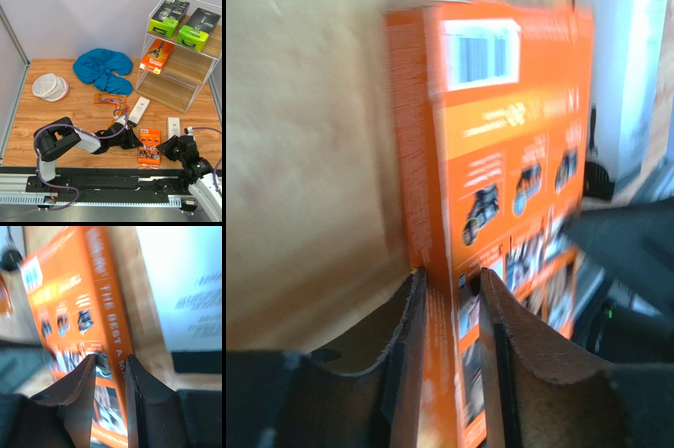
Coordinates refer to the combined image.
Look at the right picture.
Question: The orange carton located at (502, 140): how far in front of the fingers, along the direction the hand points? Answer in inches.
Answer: 1.2

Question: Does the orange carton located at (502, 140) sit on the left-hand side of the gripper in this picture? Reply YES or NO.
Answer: NO.

